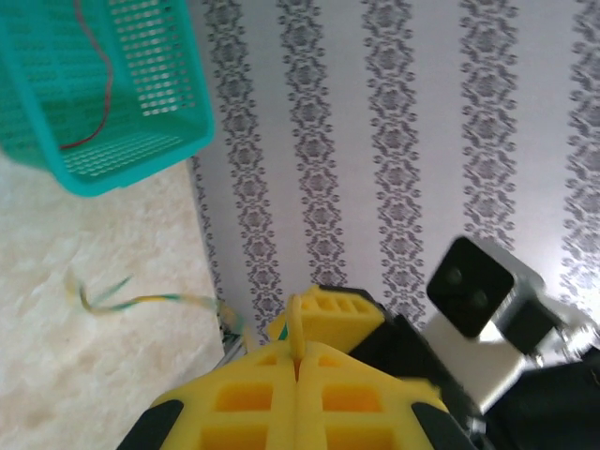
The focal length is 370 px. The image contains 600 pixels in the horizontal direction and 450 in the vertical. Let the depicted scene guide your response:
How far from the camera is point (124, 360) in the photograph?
0.486 metres

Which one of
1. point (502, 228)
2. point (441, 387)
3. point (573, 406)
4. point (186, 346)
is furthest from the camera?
point (186, 346)

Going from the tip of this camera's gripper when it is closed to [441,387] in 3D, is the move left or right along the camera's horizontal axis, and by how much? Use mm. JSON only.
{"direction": "right", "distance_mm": 68}

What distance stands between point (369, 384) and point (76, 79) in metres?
0.495

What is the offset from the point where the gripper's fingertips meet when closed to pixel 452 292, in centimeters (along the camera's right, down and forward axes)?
(8.1, -0.1, 9.5)

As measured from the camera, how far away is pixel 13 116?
306 millimetres

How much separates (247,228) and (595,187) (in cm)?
55.6

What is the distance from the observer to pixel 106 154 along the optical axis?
407 mm

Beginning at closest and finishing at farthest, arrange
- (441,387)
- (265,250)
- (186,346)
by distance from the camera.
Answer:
1. (441,387)
2. (186,346)
3. (265,250)

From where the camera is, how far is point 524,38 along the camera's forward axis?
0.493 m

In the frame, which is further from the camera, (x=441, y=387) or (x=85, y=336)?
(x=85, y=336)

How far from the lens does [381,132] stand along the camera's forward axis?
1.934 feet

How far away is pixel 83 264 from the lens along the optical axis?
0.434 metres

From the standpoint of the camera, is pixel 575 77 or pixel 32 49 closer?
pixel 32 49

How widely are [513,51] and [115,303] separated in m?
0.633

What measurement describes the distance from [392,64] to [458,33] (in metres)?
0.097

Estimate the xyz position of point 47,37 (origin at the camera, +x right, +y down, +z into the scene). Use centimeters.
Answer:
(-26.9, -20.8, 39.8)

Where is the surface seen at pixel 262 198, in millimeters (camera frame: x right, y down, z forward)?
(-59, -56, 691)

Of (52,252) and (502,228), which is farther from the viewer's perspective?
(502,228)

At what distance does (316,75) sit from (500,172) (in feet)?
1.059

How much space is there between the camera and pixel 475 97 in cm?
53.2

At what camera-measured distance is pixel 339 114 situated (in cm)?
60.4

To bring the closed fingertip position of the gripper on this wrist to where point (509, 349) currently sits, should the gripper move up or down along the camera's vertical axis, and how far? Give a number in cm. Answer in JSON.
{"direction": "down", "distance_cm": 2.3}

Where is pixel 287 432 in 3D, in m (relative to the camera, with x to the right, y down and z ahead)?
(-0.001, 0.032, 0.057)

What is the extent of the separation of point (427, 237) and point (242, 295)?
38.3cm

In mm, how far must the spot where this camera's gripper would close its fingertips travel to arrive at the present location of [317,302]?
97

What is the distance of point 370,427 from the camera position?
59 millimetres
